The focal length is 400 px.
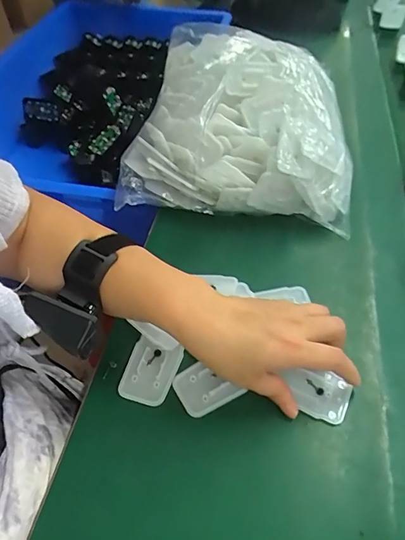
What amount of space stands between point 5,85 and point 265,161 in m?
0.570

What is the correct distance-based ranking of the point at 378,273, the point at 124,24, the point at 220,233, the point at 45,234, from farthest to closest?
the point at 124,24 → the point at 220,233 → the point at 378,273 → the point at 45,234

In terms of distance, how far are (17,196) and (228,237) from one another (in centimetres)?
23.2

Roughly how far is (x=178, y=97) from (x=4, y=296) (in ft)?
1.094

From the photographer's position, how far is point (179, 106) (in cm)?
48.7

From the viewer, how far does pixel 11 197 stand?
0.307 meters

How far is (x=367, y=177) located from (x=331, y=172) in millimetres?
284

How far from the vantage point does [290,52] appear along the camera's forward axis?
1.544 ft

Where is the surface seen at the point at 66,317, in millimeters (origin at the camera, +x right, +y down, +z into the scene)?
(-106, 37, 313)

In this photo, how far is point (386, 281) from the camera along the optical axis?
0.409 meters

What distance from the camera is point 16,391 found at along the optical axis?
0.345 meters

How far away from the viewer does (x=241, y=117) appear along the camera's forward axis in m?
0.459

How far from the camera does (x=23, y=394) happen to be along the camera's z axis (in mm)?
346

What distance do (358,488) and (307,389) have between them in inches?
3.07

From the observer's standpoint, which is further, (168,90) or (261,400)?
(168,90)

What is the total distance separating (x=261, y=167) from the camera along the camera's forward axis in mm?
431

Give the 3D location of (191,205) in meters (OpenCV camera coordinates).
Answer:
(-0.013, -0.074, 0.459)

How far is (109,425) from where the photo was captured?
0.357 m

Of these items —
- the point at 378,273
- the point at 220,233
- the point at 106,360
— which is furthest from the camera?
the point at 220,233

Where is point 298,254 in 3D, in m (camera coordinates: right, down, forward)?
(0.104, -0.017, 0.438)

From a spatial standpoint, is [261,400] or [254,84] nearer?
[261,400]

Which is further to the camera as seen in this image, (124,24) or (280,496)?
(124,24)

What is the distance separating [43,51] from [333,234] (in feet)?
2.393
